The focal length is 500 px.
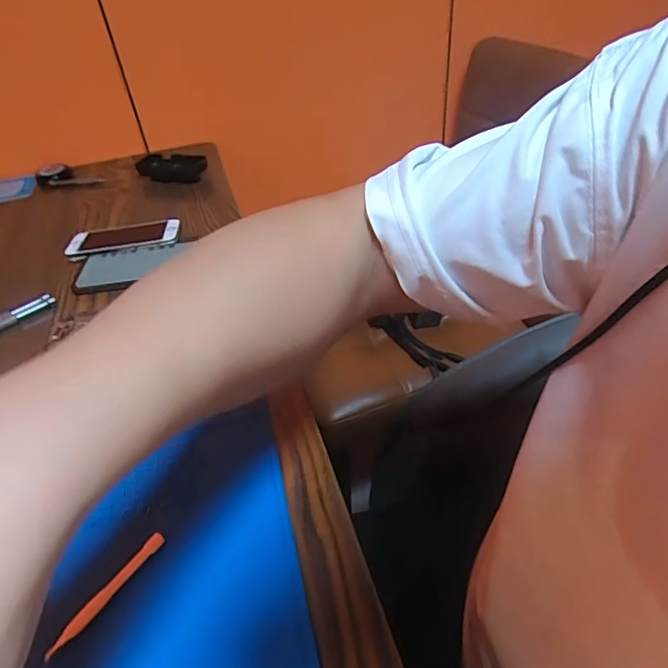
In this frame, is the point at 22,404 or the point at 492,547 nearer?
the point at 22,404

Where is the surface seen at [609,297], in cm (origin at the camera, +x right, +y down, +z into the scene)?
(14.8, -1.9, 26.8)

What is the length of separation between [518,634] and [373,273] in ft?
0.82

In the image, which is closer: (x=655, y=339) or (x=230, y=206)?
(x=655, y=339)

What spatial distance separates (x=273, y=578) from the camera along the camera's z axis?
0.31m

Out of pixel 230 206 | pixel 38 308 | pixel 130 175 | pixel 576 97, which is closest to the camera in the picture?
pixel 576 97

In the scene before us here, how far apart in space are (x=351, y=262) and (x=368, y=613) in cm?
20.3

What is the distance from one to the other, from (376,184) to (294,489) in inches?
8.41

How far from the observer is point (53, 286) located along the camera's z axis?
588mm

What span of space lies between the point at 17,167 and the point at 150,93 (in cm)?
55.6

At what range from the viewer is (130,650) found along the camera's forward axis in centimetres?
28.4

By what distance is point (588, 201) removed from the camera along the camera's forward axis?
0.24 metres

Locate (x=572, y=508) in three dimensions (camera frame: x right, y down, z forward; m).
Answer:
(0.147, 0.108, 0.307)

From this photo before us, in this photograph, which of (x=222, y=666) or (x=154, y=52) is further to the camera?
(x=154, y=52)

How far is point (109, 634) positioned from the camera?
291 mm

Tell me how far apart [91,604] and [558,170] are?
0.36 meters

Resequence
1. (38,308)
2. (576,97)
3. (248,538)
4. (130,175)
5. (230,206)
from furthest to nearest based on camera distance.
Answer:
(130,175) → (230,206) → (38,308) → (248,538) → (576,97)

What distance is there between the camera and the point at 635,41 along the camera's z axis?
0.805 ft

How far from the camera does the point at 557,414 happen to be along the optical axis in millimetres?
318

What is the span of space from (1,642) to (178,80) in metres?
0.78

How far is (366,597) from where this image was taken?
0.30 meters

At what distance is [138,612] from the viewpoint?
11.84 inches

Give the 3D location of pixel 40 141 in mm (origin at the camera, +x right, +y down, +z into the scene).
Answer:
(-637, -419, 1084)
